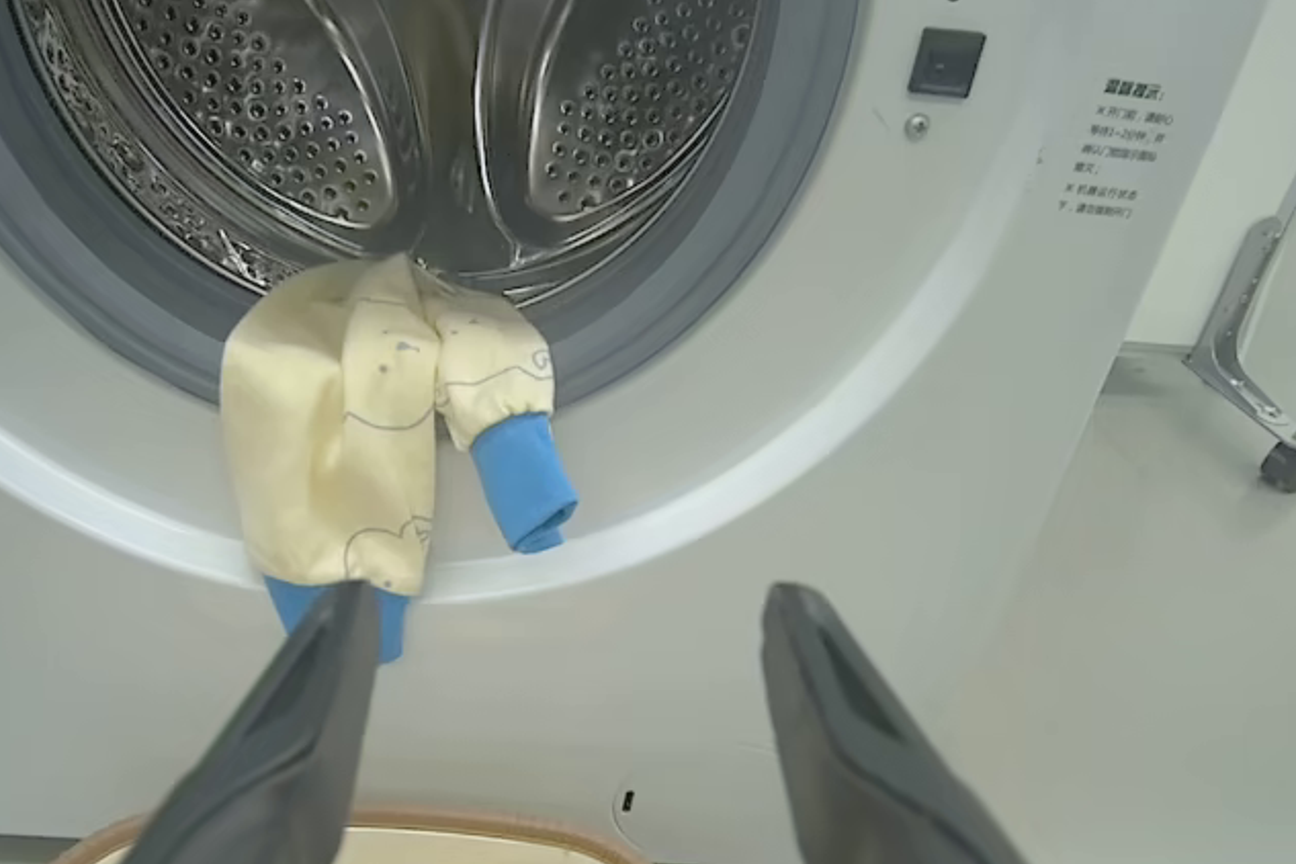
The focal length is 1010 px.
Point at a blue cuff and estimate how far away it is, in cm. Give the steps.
Location: (516, 451)
Edges: (504, 420), (548, 547)
Apparent span = √((548 - 504)² + (547 - 420)²) = 134 px
Physical span ≈ 5.6 cm
Distance = focal length · physical span / apparent span = 1010 · 5.6 / 134 = 42.2 cm
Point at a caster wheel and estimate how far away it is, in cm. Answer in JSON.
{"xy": [1290, 465], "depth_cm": 105.5}
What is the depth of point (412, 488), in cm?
43.5
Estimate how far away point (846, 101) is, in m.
0.359
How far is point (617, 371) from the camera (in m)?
0.421
